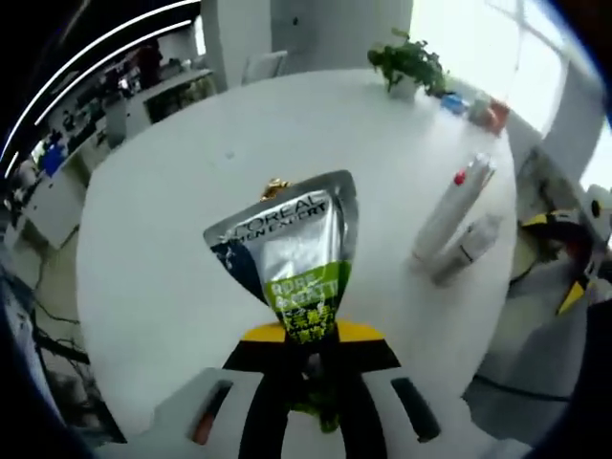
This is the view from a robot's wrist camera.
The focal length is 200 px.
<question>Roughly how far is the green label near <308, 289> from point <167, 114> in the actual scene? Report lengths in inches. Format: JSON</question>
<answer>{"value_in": 136.9}</answer>
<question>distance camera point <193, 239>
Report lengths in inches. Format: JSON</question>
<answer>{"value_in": 11.1}</answer>
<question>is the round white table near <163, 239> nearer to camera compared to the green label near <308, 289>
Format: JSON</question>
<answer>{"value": false}</answer>
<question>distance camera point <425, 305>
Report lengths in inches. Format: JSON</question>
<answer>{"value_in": 8.9}</answer>
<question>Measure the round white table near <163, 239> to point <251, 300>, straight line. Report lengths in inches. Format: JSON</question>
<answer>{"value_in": 7.7}</answer>
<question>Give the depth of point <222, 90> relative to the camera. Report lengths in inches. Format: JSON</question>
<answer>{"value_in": 82.0}</answer>
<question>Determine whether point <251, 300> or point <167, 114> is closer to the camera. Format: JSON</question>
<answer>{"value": "point <251, 300>"}</answer>
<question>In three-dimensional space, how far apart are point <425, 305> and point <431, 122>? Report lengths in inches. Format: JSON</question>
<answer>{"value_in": 26.6}</answer>
